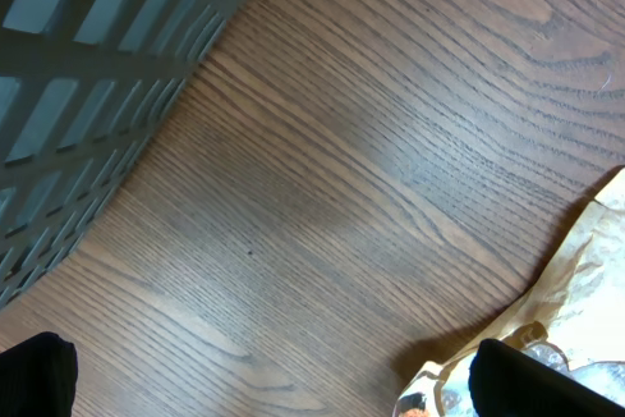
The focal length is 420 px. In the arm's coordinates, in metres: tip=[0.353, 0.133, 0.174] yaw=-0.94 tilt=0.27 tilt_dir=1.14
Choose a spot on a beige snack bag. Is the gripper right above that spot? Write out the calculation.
Beige snack bag: at (589, 322)
Going straight down, the gripper lands at: (304, 201)
Error right in the image ~ 0.165 m
Error up in the image ~ -0.057 m
Image right, in the arm's axes = (cos(yaw), sin(yaw)) = (cos(-0.94), sin(-0.94)) = (0.590, -0.808)
Image up, in the arm's axes = (-sin(yaw), cos(yaw)) = (0.808, 0.590)
Move = error right * image right + error up * image up = 0.165 * (0.590, -0.808) + (-0.057) * (0.808, 0.590) = (0.051, -0.167) m
New position = tip + move = (0.353, 0.133) + (0.051, -0.167) = (0.404, -0.034) m
Distance to move = sqrt(0.051**2 + (-0.167)**2) = 0.175 m
Lined up (within 0.02 m)? 0.175 >= 0.02, so no
